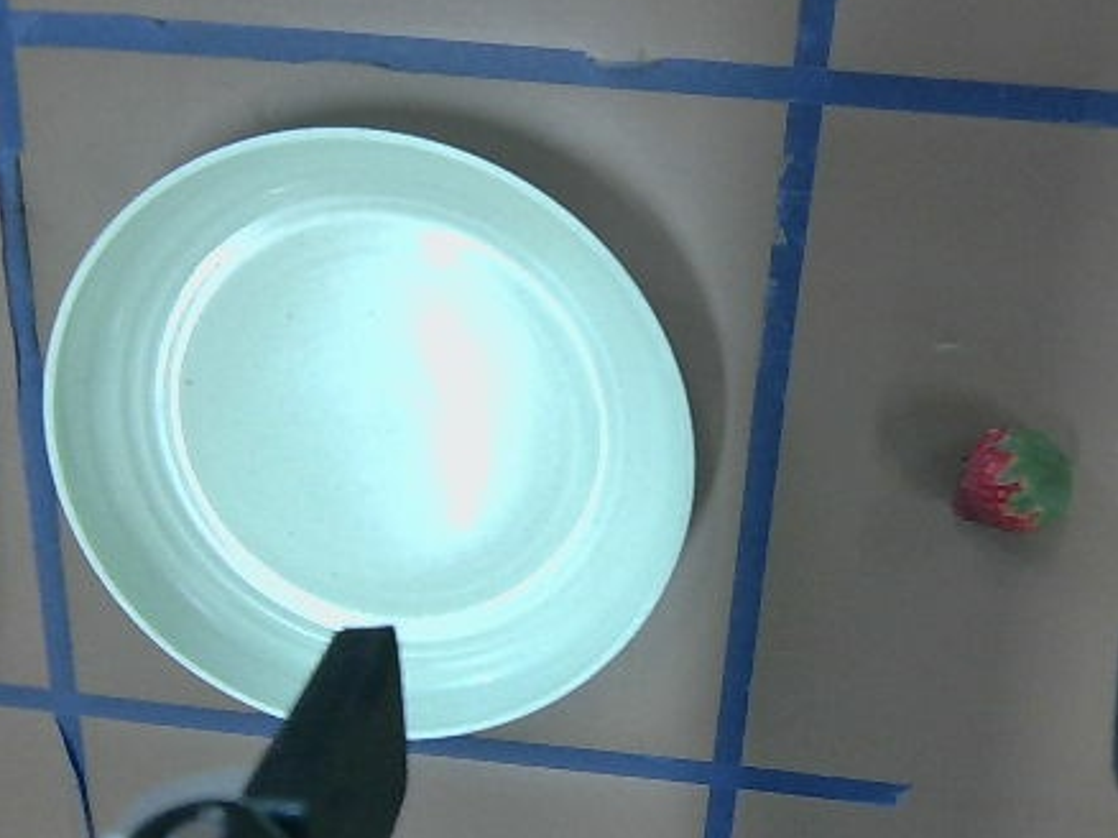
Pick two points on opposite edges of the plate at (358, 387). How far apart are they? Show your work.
True span: about 19.5 cm
Edge pixels: (47, 375), (691, 483)
Span in pixels = sqrt((691 - 47)^2 + (483 - 375)^2) = 653 px
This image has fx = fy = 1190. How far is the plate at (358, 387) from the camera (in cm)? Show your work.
Distance from the camera = focal length * true span / span in pixels = 1190 * 19.5 / 653 = 35.5 cm
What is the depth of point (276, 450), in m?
0.378
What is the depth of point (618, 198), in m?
0.349
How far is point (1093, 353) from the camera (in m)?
0.354
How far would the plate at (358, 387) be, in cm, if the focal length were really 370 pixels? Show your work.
Distance from the camera = focal length * true span / span in pixels = 370 * 19.5 / 653 = 11.0 cm
